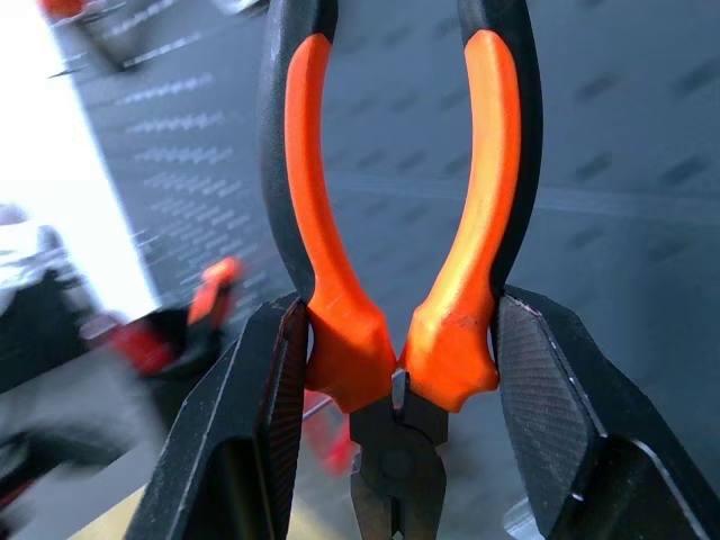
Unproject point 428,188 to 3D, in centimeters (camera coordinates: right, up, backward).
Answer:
(3.5, 3.7, -20.7)

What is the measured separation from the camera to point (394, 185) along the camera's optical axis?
221 mm

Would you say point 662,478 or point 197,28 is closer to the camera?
point 662,478

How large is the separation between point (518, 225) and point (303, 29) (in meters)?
0.05

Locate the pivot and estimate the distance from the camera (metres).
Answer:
[396,443], 0.093 metres

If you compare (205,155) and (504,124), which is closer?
(504,124)

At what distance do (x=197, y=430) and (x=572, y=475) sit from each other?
0.05 metres

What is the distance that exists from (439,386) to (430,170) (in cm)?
13.3

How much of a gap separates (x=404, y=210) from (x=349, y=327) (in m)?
0.14

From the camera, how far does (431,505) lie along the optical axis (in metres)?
0.10

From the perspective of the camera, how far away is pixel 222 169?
342mm

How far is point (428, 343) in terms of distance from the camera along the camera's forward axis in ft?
0.29

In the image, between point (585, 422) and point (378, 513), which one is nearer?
point (585, 422)

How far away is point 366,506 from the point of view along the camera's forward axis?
101 mm

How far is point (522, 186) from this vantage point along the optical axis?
8.2 centimetres

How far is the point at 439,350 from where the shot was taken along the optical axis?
0.09 metres

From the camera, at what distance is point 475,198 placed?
84 mm

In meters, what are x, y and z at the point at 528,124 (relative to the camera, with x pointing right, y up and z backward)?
(0.032, 0.026, -0.080)
